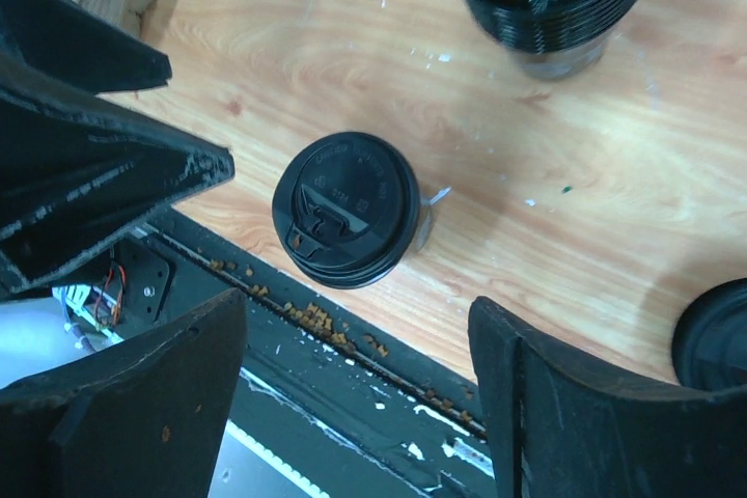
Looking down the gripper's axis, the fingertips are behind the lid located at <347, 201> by 9.9 centimeters.
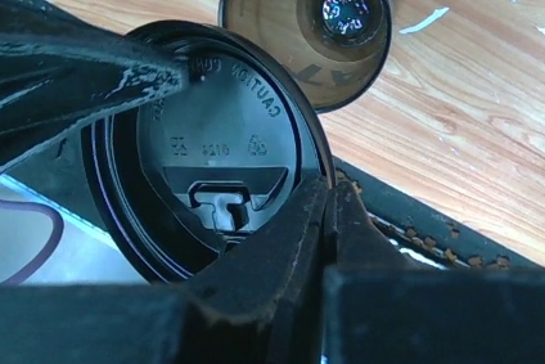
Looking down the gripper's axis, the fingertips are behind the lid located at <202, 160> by 2.1 centimeters.
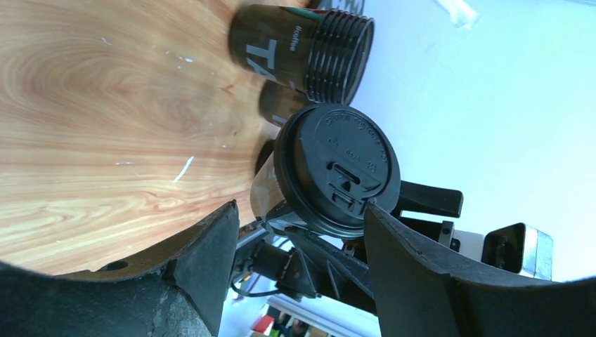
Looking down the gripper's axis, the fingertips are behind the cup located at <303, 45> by 17.3 centimeters.
